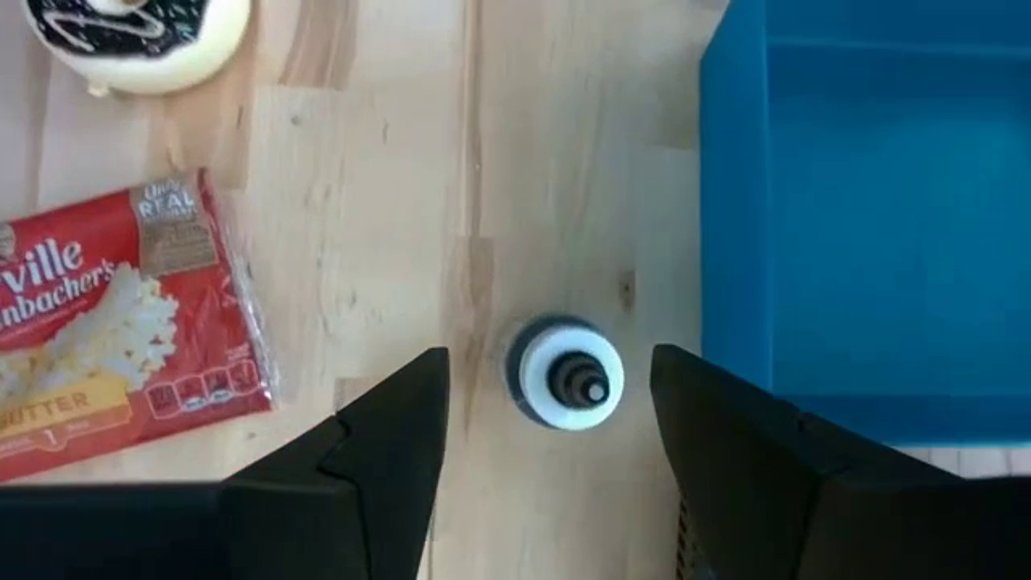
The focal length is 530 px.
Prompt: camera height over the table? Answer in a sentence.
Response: The lens's height over the table is 0.23 metres.

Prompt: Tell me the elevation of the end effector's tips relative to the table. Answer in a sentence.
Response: The fingertips are 0.12 metres off the table.

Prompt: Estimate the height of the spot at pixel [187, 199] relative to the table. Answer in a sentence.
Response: Relative to the table, the height of the spot at pixel [187, 199] is 0.02 metres.

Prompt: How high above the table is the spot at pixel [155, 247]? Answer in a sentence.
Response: Relative to the table, the height of the spot at pixel [155, 247] is 0.02 metres.

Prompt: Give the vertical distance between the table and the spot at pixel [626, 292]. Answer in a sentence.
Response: Measured up from the table, the spot at pixel [626, 292] is at 0.00 metres.

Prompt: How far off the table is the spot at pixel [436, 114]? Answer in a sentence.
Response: Relative to the table, the height of the spot at pixel [436, 114] is 0.00 metres.

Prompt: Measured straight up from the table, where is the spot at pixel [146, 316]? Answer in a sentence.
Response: The spot at pixel [146, 316] is 0.02 metres above the table.

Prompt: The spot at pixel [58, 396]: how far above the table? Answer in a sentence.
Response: Relative to the table, the height of the spot at pixel [58, 396] is 0.02 metres.

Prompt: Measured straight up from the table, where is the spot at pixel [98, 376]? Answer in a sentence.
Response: Relative to the table, the height of the spot at pixel [98, 376] is 0.02 metres.

